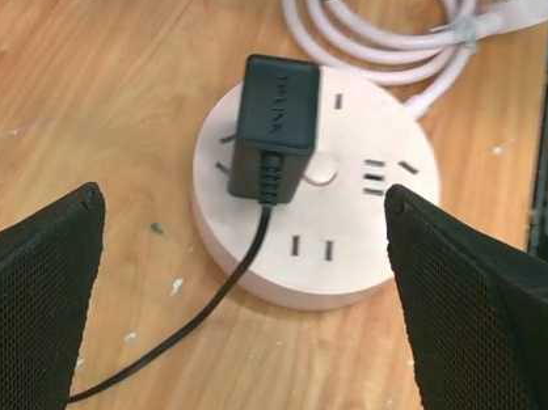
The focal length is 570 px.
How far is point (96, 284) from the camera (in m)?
0.227
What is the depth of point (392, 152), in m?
0.233
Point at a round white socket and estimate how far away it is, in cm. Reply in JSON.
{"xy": [321, 269], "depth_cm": 20.7}
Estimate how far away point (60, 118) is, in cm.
26.0
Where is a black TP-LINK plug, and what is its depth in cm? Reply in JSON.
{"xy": [278, 108], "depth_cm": 18.1}
